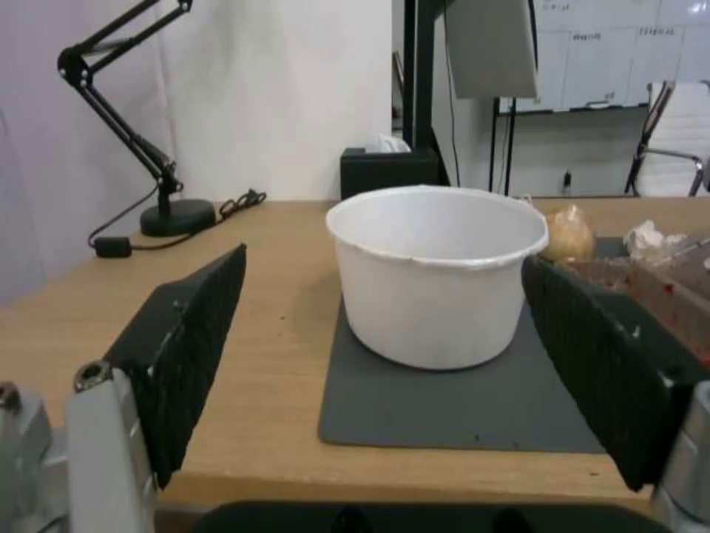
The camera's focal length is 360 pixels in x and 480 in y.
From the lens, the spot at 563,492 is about 237 mm away.
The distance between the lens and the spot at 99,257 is 595 mm.
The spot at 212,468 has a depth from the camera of 262 mm.
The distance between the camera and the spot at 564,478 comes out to 244 mm.
